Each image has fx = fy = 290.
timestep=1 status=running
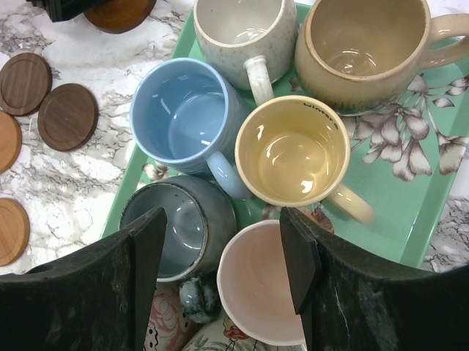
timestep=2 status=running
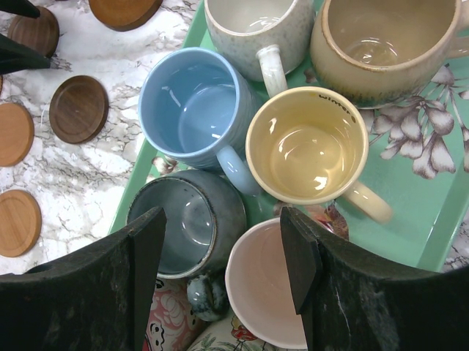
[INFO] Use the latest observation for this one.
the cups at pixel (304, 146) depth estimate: 0.281 metres
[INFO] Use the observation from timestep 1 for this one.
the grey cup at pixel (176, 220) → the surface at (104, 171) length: 0.121 metres
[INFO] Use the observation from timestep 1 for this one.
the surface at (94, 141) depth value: 0.363 metres
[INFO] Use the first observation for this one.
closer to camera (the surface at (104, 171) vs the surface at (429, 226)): the surface at (429, 226)
